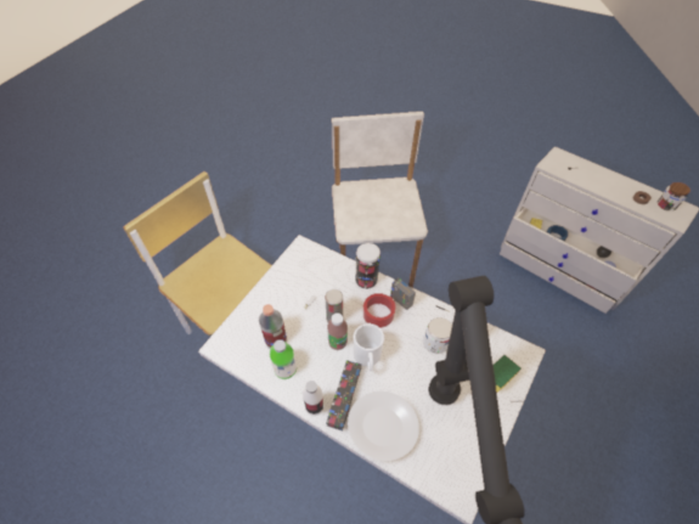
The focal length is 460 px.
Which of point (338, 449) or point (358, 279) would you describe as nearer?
point (358, 279)

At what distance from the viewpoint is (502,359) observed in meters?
1.295

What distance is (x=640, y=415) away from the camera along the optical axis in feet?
7.191

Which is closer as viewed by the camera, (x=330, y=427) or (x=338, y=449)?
(x=330, y=427)

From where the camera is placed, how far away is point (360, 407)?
122.2 centimetres

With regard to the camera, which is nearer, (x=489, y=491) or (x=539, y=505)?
(x=489, y=491)

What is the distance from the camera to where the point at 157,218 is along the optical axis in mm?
1842

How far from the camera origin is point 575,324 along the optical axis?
8.161 feet

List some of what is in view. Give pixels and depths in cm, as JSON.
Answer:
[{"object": "mug", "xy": [367, 341], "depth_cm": 135.4}, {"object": "plate", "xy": [383, 426], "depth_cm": 120.3}, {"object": "bottle", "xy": [282, 360], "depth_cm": 119.9}]

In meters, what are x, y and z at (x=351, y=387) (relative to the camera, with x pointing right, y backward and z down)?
(0.006, -1.235, 0.342)

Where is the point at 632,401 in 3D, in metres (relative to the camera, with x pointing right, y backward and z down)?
(1.318, -2.231, 0.658)

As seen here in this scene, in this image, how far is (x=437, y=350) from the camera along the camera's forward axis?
1318 millimetres

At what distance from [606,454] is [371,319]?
1.450 m

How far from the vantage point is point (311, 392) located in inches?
43.75

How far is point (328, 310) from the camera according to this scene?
132.5cm

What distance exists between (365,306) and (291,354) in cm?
28.8

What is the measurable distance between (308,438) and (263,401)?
287 millimetres

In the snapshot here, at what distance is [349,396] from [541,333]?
62.15 inches
